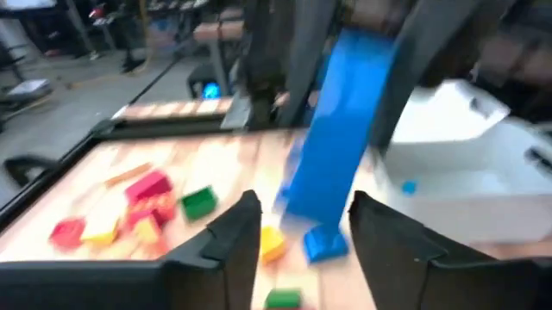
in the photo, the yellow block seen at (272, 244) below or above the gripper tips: below
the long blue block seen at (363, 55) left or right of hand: right
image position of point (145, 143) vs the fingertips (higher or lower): higher
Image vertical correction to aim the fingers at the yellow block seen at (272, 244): down
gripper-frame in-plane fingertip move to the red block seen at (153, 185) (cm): left by 19.7, then down by 12.6
